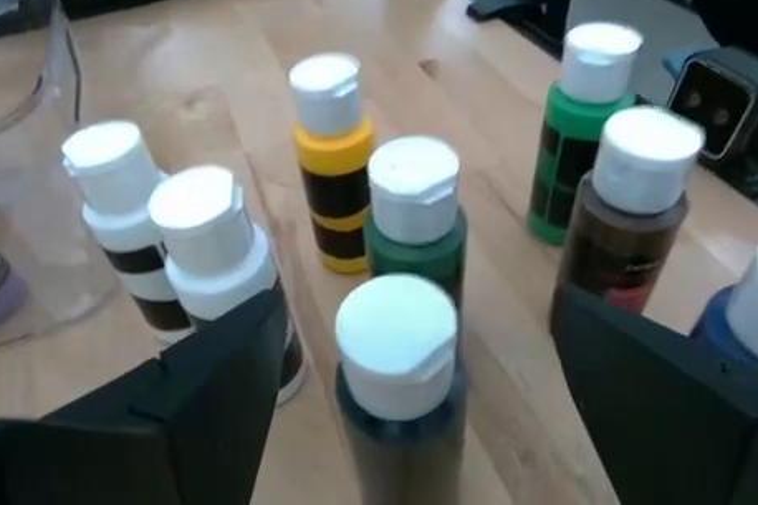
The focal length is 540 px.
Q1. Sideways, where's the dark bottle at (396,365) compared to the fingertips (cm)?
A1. 0.4 centimeters to the left.

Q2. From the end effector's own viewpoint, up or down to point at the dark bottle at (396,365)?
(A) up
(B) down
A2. (B)

